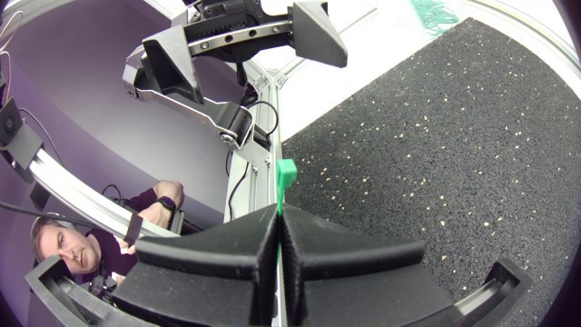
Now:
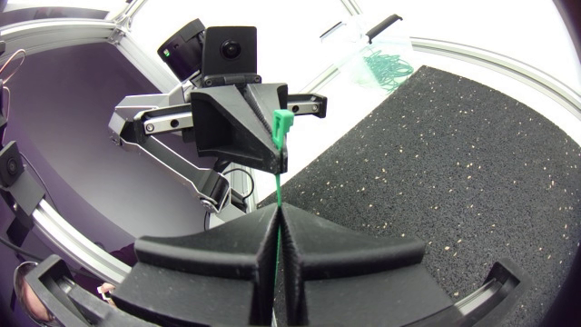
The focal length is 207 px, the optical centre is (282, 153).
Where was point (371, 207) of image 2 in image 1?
[409, 158]
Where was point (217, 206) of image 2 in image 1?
[239, 142]
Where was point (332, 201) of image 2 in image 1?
[366, 145]
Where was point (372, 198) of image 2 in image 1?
[411, 147]
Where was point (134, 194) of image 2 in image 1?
[158, 136]
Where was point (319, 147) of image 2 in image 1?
[353, 85]
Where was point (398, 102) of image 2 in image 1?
[443, 48]
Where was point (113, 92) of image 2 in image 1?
[135, 39]
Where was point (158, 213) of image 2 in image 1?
[182, 154]
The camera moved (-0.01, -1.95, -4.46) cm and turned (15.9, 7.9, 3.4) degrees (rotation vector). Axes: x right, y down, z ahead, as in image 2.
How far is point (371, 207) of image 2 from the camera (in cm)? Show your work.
In image 1: (409, 158)
Lens distortion: too large to triangulate
Depth by eye ≈ 30.9 cm
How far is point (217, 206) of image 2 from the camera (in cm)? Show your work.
In image 1: (239, 142)
Lens distortion: small
With the camera's turn undone = (239, 142) rotated by (-15.9, -7.9, -3.4) degrees = (208, 205)
Disparity in x = 208 - 217 = -9 px, too small to triangulate
Depth by eye ≈ 44.9 cm
